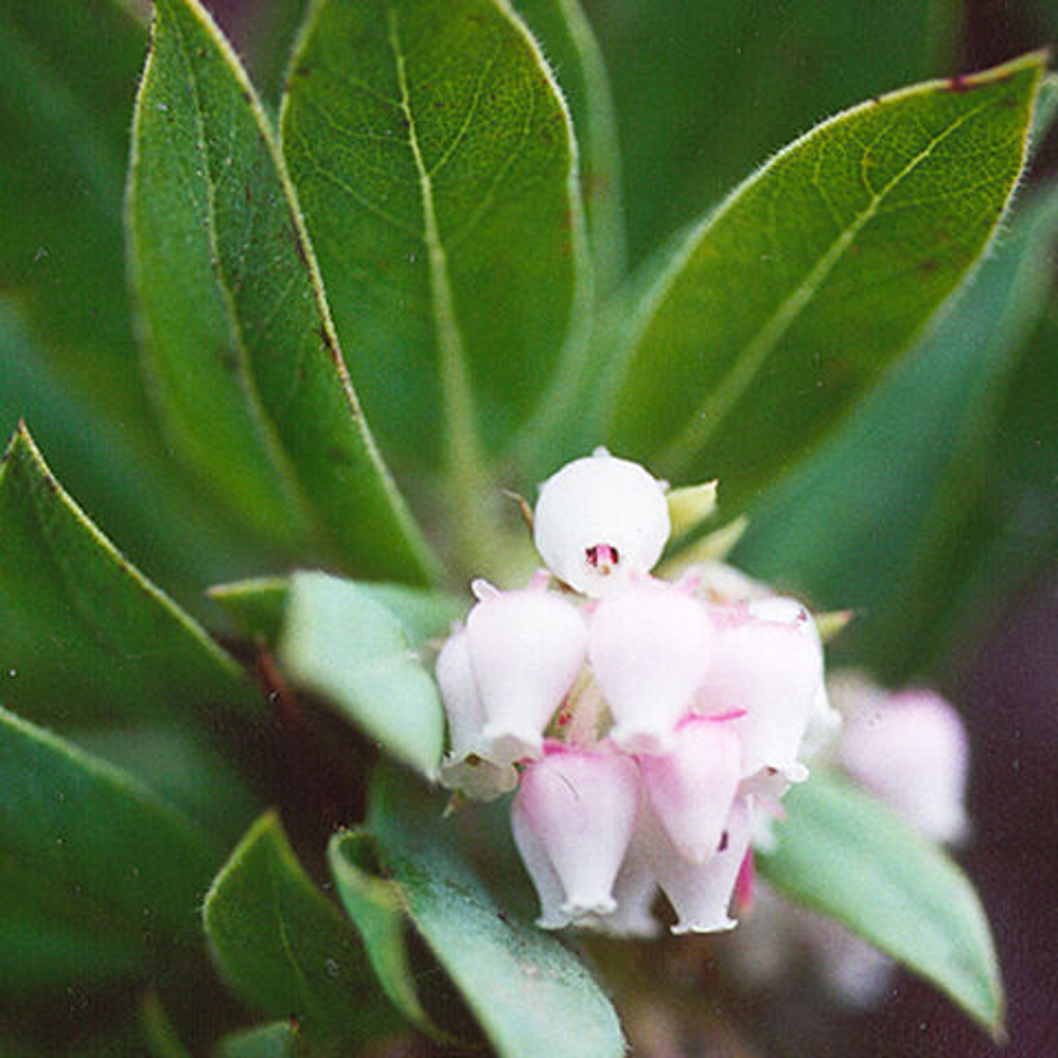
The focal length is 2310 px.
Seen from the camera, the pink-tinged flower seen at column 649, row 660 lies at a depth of 92 millimetres.
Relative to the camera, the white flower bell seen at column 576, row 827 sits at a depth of 94 millimetres.
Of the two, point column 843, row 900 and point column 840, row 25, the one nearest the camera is point column 843, row 900.
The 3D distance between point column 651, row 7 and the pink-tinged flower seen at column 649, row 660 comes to 63 millimetres.
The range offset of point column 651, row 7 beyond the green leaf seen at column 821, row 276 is 34 millimetres.
